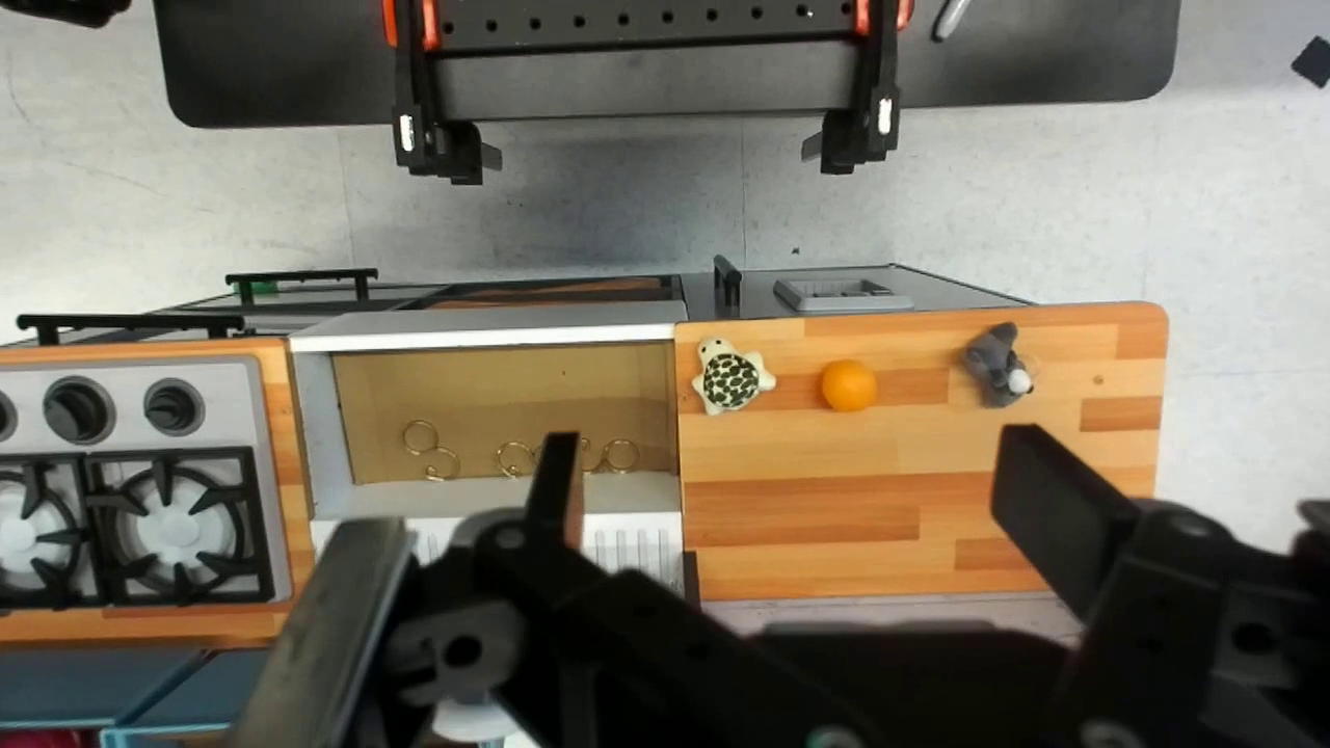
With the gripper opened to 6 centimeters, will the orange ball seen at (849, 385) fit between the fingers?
yep
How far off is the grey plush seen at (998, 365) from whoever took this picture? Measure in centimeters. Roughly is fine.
60
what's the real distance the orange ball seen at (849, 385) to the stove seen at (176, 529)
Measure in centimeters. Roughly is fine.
58
